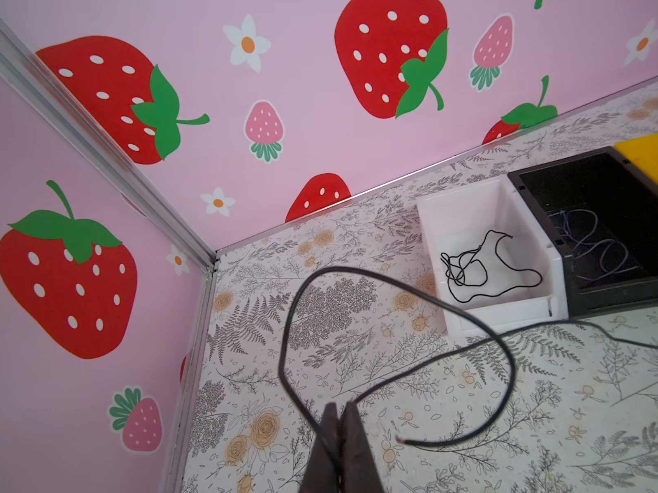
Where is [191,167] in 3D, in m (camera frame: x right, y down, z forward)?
(-0.249, -0.135, 0.525)

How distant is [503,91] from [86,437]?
2.605 feet

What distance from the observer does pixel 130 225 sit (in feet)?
1.618

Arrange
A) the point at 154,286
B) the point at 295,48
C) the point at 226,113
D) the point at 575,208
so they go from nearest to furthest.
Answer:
the point at 575,208 < the point at 295,48 < the point at 226,113 < the point at 154,286

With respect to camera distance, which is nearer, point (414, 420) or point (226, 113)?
point (414, 420)

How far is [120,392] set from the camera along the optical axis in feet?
1.351

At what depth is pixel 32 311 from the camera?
346mm

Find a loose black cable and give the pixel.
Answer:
(510,362)

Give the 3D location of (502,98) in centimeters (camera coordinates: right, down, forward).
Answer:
(31.7, -25.2, 49.3)

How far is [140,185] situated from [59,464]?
1.243 ft

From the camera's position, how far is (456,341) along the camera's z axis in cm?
32.0

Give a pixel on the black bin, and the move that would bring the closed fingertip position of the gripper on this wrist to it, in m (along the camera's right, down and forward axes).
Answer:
(642, 295), offset (0.304, -0.009, 0.159)

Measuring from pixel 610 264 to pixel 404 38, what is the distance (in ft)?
1.329

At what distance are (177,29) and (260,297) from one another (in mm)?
385

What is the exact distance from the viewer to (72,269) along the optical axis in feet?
1.314

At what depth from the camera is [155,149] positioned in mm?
497

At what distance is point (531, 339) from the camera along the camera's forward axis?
0.954ft

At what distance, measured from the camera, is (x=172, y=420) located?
414 millimetres

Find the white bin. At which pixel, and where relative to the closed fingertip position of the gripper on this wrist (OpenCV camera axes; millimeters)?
(510, 312), offset (189, 13, 189)

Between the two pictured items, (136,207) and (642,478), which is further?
(136,207)
